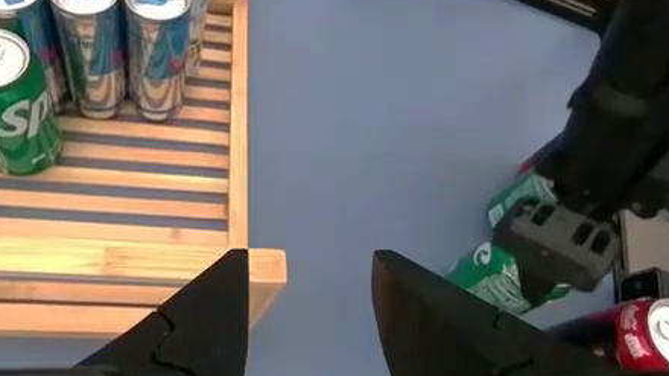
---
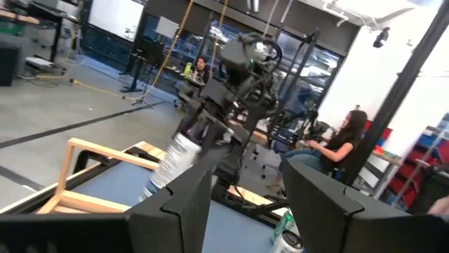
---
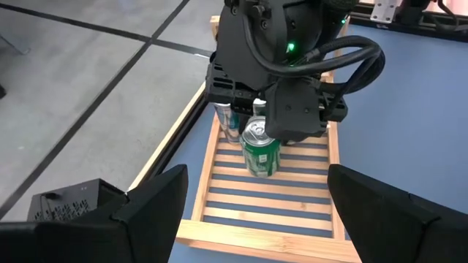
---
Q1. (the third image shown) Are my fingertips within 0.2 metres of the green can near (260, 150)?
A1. No.

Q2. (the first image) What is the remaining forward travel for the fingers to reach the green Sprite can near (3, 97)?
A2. 0.244 metres.

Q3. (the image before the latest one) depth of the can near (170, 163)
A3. 0.437 metres.

